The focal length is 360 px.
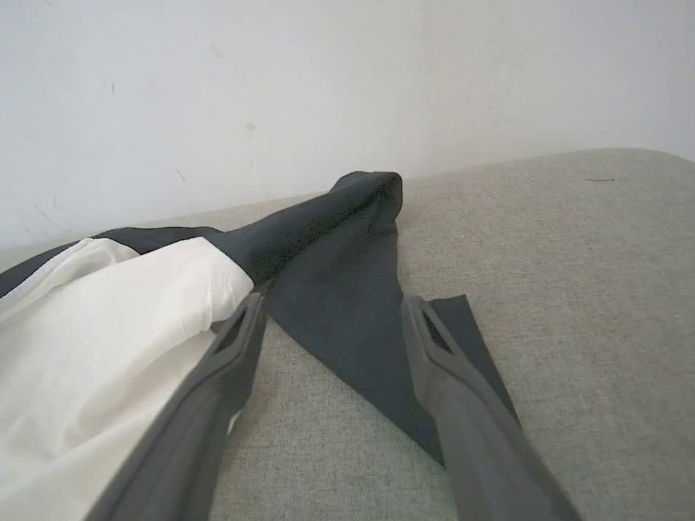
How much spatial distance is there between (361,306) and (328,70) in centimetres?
32.0

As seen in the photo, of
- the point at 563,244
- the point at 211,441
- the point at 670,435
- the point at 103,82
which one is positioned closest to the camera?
the point at 211,441

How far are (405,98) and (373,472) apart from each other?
0.394m

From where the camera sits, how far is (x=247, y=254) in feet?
0.706

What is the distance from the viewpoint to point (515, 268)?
0.224 metres

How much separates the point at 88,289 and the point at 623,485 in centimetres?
30.3

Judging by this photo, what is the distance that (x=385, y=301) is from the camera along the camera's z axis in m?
0.194

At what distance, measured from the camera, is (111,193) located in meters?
0.520

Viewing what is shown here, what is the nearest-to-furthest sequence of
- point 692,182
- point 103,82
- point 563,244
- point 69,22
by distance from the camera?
point 563,244 < point 692,182 < point 69,22 < point 103,82

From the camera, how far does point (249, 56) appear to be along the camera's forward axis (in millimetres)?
395

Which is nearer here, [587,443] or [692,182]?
[587,443]

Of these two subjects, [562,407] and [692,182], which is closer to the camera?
[562,407]

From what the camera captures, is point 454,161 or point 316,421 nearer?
point 316,421

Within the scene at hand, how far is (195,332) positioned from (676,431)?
22.1 centimetres

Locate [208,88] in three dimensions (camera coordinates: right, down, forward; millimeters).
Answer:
(-168, -206, 419)

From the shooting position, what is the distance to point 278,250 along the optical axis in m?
0.224

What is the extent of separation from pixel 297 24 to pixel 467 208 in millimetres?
271

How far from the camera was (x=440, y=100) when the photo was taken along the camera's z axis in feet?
1.382

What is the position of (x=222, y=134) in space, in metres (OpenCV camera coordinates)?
(-0.163, -0.164, 0.456)

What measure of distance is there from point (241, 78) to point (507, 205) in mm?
327

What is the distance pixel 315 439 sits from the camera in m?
0.159

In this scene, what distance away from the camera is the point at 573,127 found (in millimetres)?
436

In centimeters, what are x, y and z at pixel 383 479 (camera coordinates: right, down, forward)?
(1.4, 8.8, 14.3)
